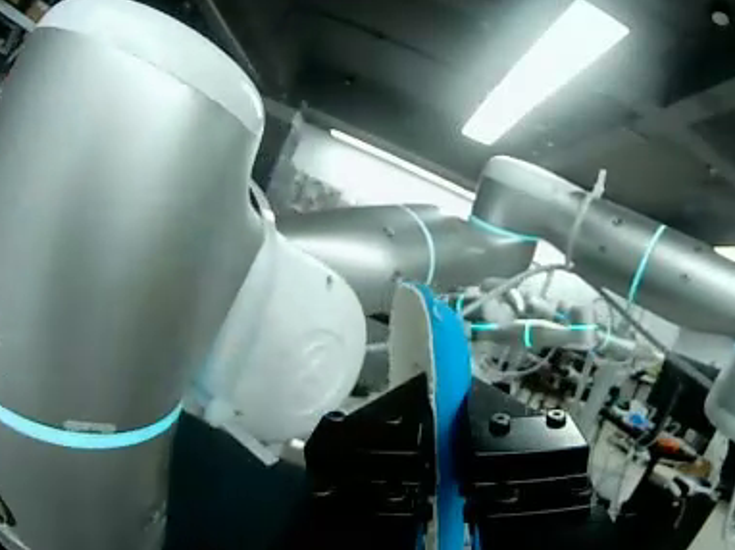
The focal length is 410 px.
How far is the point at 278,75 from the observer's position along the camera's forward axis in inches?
161.34

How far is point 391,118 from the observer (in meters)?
4.24

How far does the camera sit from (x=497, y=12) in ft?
6.96

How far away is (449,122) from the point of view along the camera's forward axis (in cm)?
392.4

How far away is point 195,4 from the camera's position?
2992 millimetres

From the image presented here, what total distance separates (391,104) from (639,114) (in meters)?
2.66

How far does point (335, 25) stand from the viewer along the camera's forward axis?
10.135 feet

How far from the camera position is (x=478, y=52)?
2.62m

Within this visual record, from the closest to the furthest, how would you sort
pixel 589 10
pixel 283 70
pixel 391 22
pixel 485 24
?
pixel 589 10, pixel 485 24, pixel 391 22, pixel 283 70

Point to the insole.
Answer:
(441, 529)

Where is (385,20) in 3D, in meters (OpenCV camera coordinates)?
(0.068, -1.972, 2.728)

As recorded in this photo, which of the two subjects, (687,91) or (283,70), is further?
(283,70)

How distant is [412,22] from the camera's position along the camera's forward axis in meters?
2.62

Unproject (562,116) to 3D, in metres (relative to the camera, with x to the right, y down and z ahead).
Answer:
(1.560, -1.287, 2.843)

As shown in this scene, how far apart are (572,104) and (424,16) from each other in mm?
1334

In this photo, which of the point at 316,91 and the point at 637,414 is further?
the point at 316,91

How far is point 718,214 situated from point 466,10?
124.30 inches

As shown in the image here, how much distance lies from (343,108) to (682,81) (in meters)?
3.42
